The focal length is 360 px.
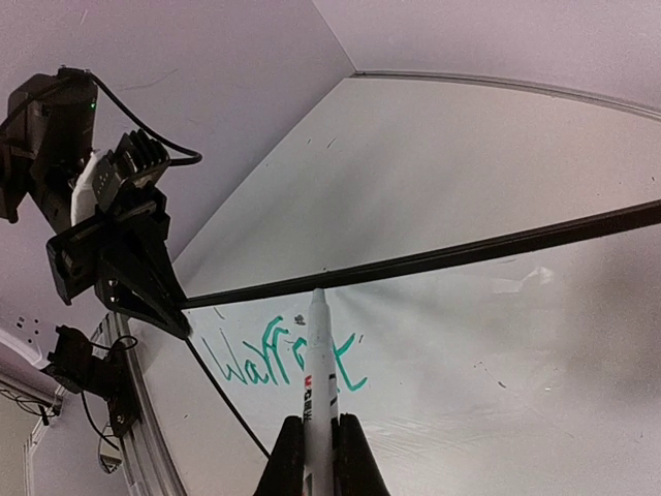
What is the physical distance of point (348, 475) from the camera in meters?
0.07

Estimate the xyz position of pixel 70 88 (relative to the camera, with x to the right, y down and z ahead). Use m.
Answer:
(-0.182, -0.116, 0.195)

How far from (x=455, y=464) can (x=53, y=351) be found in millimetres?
537

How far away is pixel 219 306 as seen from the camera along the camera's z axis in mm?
194

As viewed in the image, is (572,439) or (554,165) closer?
(572,439)

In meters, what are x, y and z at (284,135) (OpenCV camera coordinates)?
(-0.082, -0.246, 0.745)

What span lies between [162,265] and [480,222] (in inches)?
12.16

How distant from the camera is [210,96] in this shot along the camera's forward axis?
24.40 inches

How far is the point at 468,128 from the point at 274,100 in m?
0.42

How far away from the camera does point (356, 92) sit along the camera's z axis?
66.7cm

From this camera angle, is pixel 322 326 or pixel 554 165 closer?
pixel 322 326

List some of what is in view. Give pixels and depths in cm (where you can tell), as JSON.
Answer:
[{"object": "writing", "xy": [248, 355], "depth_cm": 20.1}, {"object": "board", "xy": [497, 332]}, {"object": "white marker", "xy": [318, 362], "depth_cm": 10.4}]

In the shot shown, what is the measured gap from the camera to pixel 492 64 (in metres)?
0.48

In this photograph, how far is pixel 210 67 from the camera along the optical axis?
596mm

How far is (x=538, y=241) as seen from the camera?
9.8 centimetres

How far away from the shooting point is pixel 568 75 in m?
0.38

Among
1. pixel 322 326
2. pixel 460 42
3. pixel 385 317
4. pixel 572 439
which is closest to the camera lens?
pixel 322 326

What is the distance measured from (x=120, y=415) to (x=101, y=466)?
0.11 metres
